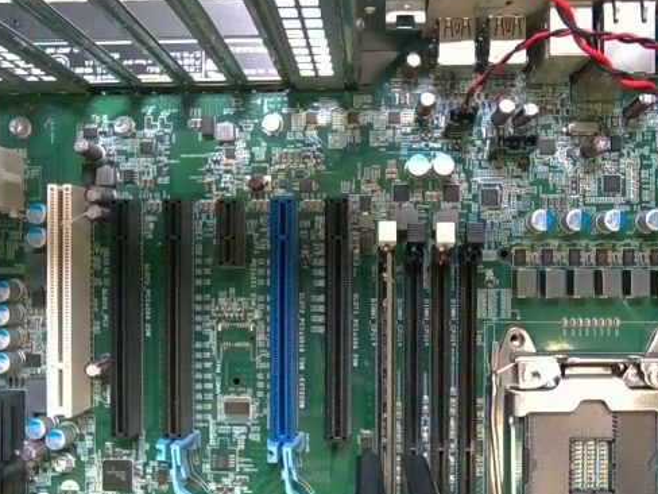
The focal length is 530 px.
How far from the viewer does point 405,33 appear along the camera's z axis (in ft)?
0.642

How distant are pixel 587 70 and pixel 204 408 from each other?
0.187 meters

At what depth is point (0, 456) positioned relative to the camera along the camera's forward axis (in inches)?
7.68

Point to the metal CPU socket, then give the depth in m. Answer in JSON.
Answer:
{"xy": [589, 462], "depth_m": 0.191}

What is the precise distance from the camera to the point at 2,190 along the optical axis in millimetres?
202

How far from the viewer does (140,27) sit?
16.2 centimetres

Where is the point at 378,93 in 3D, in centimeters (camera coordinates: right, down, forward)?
(1.9, -5.9, 20.7)

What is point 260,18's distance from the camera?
15.2cm

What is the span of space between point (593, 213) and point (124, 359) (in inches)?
7.32

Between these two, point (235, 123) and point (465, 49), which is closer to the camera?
point (465, 49)

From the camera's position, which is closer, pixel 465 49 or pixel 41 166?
pixel 465 49

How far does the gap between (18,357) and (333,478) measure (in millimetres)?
132

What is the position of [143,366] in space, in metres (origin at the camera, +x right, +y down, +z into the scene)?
(-0.072, 0.047, 0.207)

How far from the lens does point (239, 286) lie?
0.680 feet

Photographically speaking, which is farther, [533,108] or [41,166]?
[41,166]

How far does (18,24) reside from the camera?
22.1 centimetres

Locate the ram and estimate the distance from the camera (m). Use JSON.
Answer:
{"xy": [387, 374], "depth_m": 0.197}

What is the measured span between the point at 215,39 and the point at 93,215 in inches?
3.22

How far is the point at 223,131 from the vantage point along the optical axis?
21.0 centimetres
